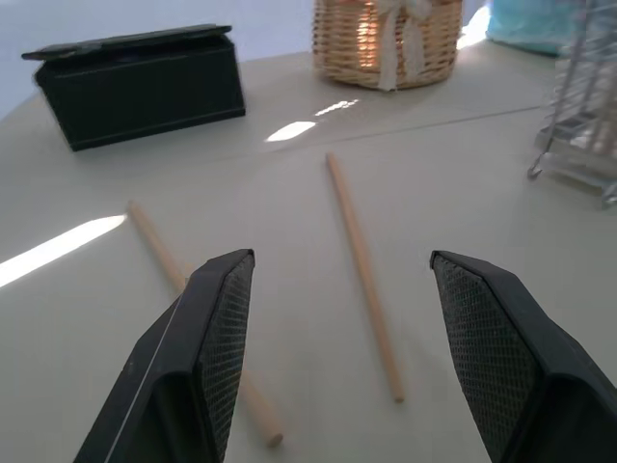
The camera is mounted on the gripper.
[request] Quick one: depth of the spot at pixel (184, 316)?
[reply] 6.8 cm
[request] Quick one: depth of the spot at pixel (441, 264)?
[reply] 10.0 cm
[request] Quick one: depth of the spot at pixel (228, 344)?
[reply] 7.5 cm
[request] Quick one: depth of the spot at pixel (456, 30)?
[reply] 46.6 cm
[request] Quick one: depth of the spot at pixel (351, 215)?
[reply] 26.6 cm
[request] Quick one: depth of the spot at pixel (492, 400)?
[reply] 7.1 cm
